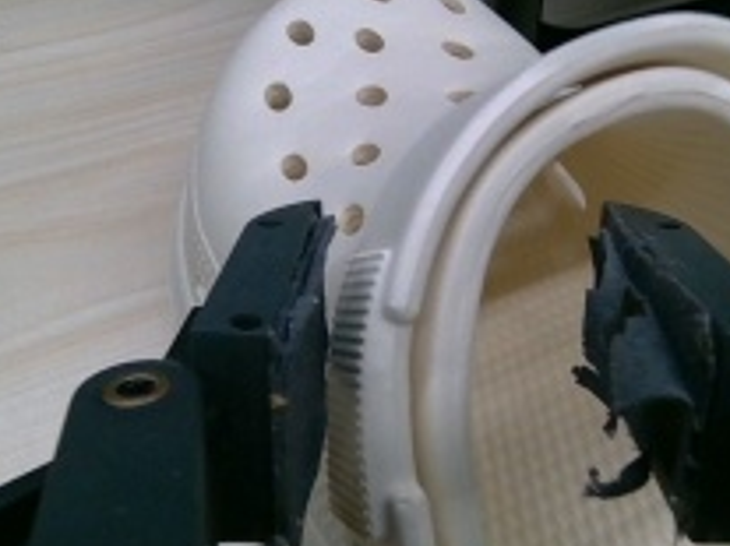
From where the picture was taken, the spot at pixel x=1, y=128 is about 10.5 in away.
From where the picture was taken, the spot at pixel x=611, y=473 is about 7.0 in away.
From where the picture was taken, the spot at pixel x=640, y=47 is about 4.1 in away.
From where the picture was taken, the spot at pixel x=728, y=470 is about 3.0 in away.
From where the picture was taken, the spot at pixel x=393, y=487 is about 3.8 in away.
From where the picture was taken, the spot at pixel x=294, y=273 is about 3.4 in away.
